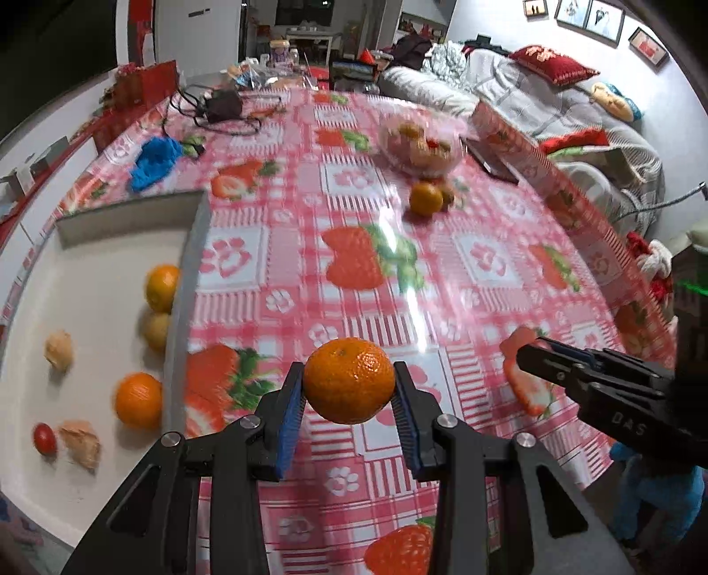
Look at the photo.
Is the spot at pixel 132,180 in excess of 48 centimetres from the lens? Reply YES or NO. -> NO
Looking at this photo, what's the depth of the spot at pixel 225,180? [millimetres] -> About 262 millimetres
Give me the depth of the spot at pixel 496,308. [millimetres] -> About 217 millimetres
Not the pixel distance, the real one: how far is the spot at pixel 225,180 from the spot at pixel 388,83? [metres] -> About 2.429 metres
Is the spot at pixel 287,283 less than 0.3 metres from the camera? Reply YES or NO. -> YES
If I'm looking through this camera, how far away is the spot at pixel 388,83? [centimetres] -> About 181.8 centimetres
